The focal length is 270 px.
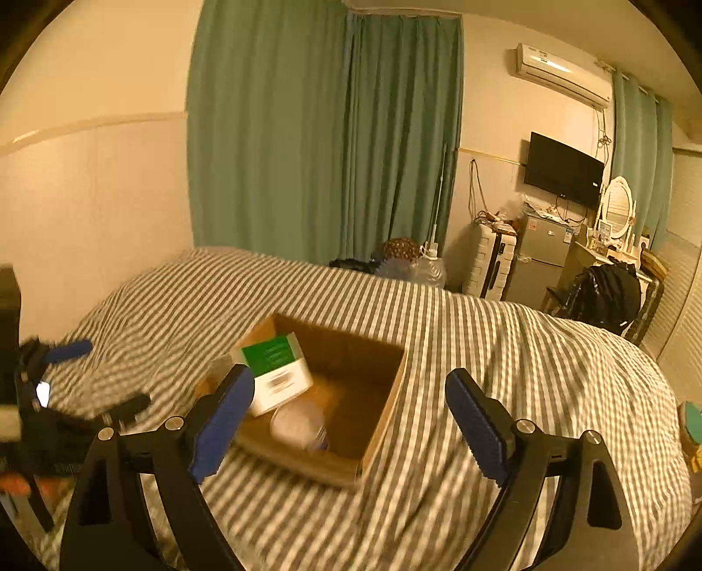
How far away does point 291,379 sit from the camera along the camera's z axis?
35.5 centimetres

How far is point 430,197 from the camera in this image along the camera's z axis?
2.119m

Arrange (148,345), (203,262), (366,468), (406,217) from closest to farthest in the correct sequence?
(366,468) → (148,345) → (203,262) → (406,217)

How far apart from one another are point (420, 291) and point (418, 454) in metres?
0.416

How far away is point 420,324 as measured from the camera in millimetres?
561

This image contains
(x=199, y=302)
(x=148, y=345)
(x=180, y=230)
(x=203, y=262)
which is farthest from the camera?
(x=180, y=230)

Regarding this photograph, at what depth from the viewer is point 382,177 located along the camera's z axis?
2190 mm

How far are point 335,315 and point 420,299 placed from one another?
207mm

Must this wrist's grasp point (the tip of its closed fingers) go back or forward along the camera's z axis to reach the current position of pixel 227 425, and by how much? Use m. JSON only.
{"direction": "back", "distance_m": 0.043}

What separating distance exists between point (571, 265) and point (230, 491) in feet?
7.594

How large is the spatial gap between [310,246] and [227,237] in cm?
83.1

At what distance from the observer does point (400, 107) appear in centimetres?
185.3

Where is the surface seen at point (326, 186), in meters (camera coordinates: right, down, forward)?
(-0.192, -0.831, 1.963)

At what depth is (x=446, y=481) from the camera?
0.863 ft

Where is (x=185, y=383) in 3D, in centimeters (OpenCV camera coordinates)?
(-29.7, 15.8, 40.0)

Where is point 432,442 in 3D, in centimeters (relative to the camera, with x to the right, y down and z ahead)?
(11.6, 20.8, 33.0)

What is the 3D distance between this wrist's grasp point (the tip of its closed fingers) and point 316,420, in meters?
0.202

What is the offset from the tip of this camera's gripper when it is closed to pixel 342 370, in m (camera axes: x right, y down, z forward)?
(-0.016, 0.087, 0.300)

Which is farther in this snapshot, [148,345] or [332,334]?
[148,345]

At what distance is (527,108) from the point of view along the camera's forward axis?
56.30 inches

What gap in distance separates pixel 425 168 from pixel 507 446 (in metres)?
2.340

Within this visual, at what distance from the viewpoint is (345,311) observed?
591mm

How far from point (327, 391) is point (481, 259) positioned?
162.9cm

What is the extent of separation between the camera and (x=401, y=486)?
27.9cm

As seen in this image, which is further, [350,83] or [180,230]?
[350,83]

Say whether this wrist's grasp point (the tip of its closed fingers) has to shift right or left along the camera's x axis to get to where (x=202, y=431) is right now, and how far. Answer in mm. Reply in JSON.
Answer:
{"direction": "left", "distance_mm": 49}
